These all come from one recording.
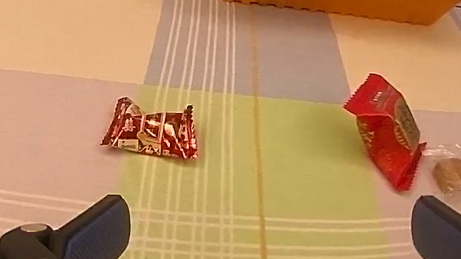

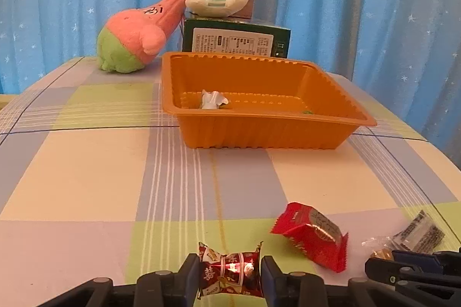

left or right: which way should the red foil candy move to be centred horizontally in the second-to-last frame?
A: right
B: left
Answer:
A
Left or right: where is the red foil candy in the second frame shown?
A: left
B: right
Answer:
B
